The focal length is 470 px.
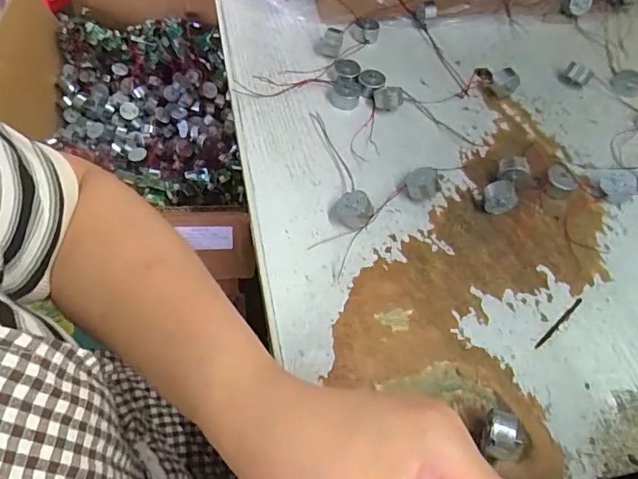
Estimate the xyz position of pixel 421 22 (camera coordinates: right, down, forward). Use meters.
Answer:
(0.102, -0.216, 0.467)

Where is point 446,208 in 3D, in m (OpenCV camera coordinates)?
(0.095, -0.023, 0.349)

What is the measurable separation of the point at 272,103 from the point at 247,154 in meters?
0.07

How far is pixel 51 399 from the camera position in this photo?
0.636ft

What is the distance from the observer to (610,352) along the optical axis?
0.29 metres

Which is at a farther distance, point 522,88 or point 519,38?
point 519,38

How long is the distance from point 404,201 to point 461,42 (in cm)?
21.4

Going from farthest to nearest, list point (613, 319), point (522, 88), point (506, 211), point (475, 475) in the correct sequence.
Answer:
point (522, 88)
point (506, 211)
point (613, 319)
point (475, 475)

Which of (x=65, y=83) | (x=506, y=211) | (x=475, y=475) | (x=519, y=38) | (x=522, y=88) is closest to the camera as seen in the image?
(x=475, y=475)

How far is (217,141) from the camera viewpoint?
638 mm

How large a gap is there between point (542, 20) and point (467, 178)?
25.1 cm

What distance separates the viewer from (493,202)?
1.103 feet

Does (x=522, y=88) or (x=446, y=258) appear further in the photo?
(x=522, y=88)

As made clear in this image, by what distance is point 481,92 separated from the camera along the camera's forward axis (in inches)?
16.59

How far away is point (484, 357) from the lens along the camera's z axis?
0.29 meters

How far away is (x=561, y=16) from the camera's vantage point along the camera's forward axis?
1.619 ft

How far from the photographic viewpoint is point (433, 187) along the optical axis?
0.34 m

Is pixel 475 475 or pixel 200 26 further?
pixel 200 26

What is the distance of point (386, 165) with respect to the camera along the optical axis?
1.197 feet

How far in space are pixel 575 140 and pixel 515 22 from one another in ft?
0.52

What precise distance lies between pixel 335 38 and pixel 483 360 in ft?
0.99

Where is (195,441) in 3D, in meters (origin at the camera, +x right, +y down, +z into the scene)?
(-0.110, 0.180, 0.419)

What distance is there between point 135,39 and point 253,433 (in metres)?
0.69
